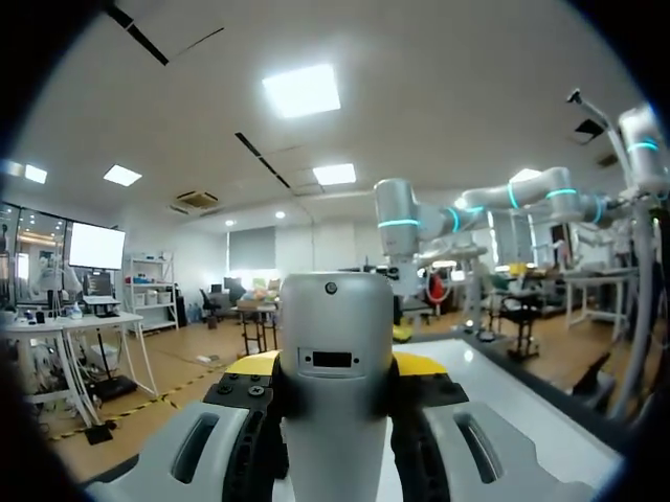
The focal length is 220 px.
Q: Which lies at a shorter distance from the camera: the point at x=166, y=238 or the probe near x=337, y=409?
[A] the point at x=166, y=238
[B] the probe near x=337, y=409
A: B
